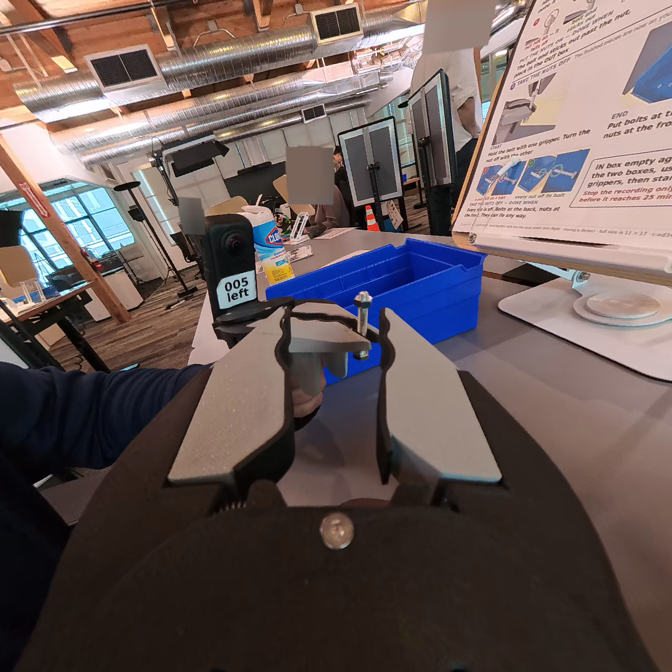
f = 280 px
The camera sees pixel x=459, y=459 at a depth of 6.6 centimetres.
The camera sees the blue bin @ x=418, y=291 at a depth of 33.3 centimetres.
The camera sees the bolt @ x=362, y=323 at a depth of 16.9 centimetres.
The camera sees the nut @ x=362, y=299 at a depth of 16.0 centimetres.
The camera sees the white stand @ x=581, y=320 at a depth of 34.0 centimetres.
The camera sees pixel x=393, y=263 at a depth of 52.6 centimetres.
